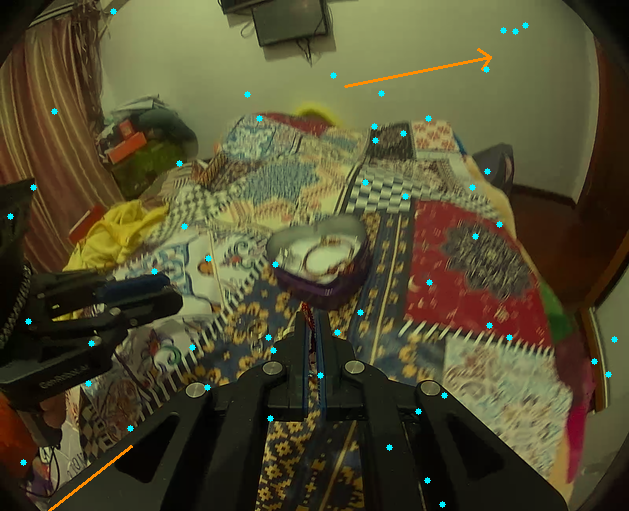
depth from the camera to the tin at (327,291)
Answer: roughly 18.8 centimetres
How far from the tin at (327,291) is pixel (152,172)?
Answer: roughly 167.3 centimetres
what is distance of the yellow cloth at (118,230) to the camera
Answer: roughly 52.9 centimetres
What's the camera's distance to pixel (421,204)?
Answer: roughly 28.8 centimetres
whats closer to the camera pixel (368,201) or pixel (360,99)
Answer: pixel (368,201)
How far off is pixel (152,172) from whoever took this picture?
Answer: roughly 132.6 centimetres
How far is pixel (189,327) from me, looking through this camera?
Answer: roughly 18.6 centimetres
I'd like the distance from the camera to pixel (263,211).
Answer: roughly 31.5 centimetres
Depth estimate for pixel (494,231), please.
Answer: roughly 23.1 centimetres
